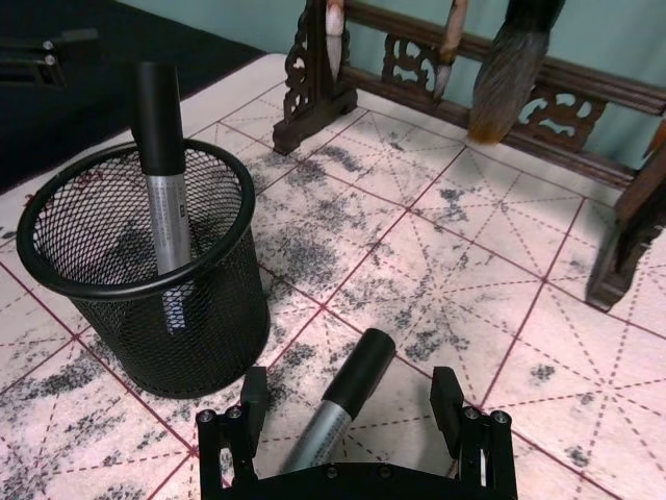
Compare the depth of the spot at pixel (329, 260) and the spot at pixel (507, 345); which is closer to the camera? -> the spot at pixel (507, 345)
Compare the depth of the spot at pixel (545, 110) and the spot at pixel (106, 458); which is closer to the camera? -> the spot at pixel (106, 458)
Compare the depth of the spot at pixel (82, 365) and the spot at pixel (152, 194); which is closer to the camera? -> the spot at pixel (152, 194)
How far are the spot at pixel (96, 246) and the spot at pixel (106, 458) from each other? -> around 3.9 inches
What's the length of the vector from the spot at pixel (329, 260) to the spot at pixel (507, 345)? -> around 4.5 inches
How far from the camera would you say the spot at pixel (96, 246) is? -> around 7.8 inches
